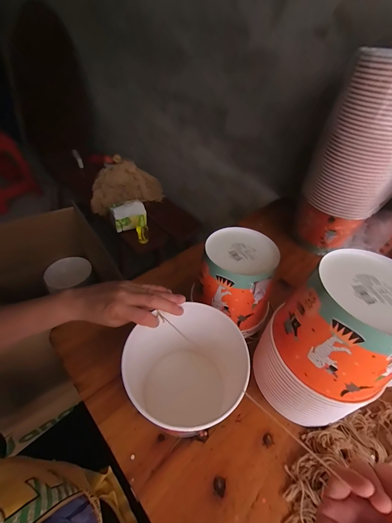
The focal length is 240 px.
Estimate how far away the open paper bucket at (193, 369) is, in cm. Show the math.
Edges: (185, 302), (185, 436)
Real span: about 21.1 cm
Apparent span = 436 - 302 = 134 px
Depth = focal length * real span / apparent span = 240 * 21.1 / 134 = 37.8 cm
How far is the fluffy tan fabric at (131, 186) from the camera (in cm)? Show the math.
Edges: (92, 186), (162, 187)
Real span: about 33.0 cm
Apparent span = sqrt((162 - 92)^2 + (187 - 186)^2) = 70 px
Depth = focal length * real span / apparent span = 240 * 33.0 / 70 = 113.1 cm
